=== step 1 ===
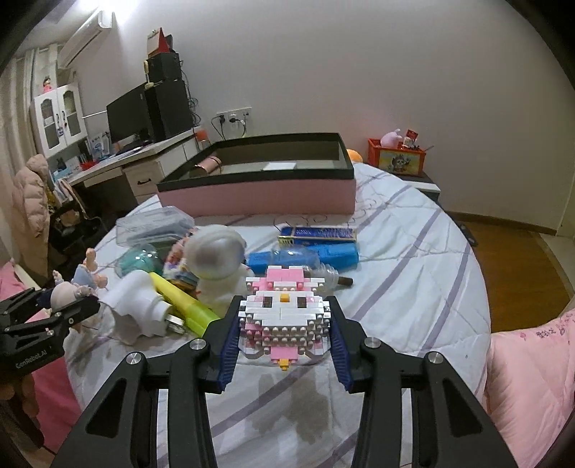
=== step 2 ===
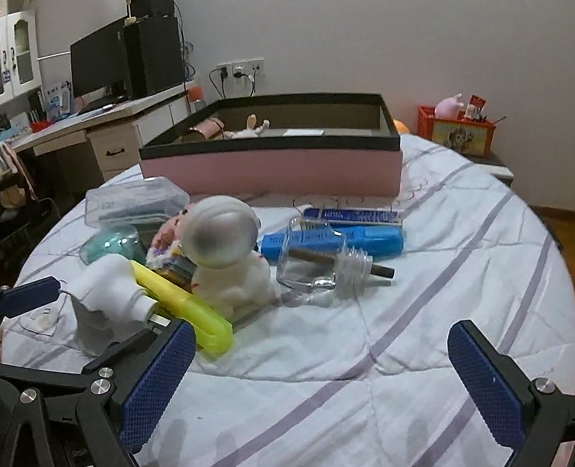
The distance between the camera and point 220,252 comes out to 16.1 cm.
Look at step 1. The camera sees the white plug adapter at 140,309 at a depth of 13.9 cm.
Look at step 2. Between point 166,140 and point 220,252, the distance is 25.9 cm.
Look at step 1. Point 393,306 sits 15.5 cm from the camera.
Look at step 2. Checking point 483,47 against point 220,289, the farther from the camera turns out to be point 483,47.
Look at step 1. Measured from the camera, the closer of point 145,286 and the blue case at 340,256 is point 145,286.
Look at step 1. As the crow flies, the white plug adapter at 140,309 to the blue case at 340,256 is 17.3 cm.
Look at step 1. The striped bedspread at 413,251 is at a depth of 19.8 cm.
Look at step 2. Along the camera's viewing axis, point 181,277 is 18.5 cm out.
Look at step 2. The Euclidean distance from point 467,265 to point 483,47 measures 140.7 cm.
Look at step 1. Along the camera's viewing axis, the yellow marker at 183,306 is 15.4 cm out.
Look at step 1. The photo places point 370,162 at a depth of 123.2 cm.
